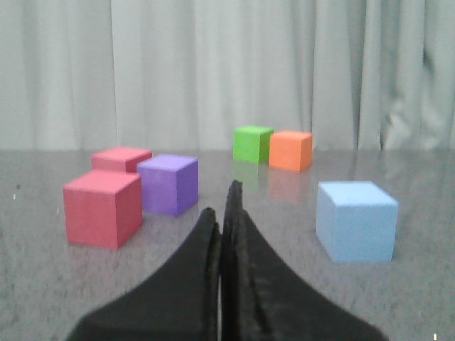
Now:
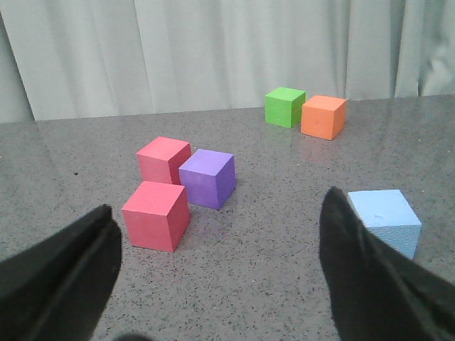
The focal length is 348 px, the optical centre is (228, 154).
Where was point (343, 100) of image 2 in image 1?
[309, 134]
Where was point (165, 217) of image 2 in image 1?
[113, 196]
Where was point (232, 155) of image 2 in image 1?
[197, 160]
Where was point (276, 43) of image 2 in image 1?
[247, 87]
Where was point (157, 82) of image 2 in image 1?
[125, 116]
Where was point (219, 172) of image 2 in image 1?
[181, 170]
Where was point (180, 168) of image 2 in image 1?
[138, 166]
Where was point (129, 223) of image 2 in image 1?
[69, 209]
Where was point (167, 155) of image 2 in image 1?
[125, 156]
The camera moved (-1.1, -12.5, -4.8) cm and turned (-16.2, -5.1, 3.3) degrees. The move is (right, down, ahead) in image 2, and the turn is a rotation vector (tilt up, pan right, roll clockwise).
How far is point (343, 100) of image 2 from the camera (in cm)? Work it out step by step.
Match in image 1: (309, 134)
Lens distortion: small
With the camera's turn undone = (309, 134) rotated by (16.2, 5.1, -3.3) degrees = (344, 23)
Disparity in y = 23 − 100 = -77 px
Pixels from centre = 23 − 154 = -131 px
Depth = (focal length × move down − pixels from centre × move ahead) ÷ disparity = (348 × (-12.5) − (-131) × (-4.8)) ÷ (-77) = (-4350 − 628.8) ÷ (-77) = -4978.8 ÷ (-77) = 64.7 cm
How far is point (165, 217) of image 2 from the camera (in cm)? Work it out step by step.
Match in image 1: (113, 196)
Lens distortion: small
With the camera's turn undone = (113, 196) rotated by (16.2, 5.1, -3.3) degrees = (146, 103)
Disparity in y = 103 − 217 = -114 px
Pixels from centre = 103 − 154 = -51 px
Depth = (focal length × move down − pixels from centre × move ahead) ÷ disparity = (348 × (-12.5) − (-51) × (-4.8)) ÷ (-114) = (-4350 − 244.8) ÷ (-114) = -4594.8 ÷ (-114) = 40.3 cm
